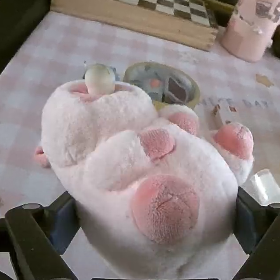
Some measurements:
**the pink plush paw at 138,150 vs the spot at pixel 165,52, which is further away
1: the pink plush paw at 138,150
2: the spot at pixel 165,52**
2

**Which is farther away in this picture, the spot at pixel 140,197 or the spot at pixel 277,132?
1: the spot at pixel 277,132
2: the spot at pixel 140,197**
1

**In three-dimensional space, how far apart are the spot at pixel 38,252 and the pink plush paw at 138,150?
1: 0.10 m
2: 0.05 m**
2

**Measure how far the spot at pixel 274,272 and the spot at pixel 200,162 are from each other.
1: 0.02 m
2: 0.03 m
3: 0.05 m
4: 0.01 m**
3

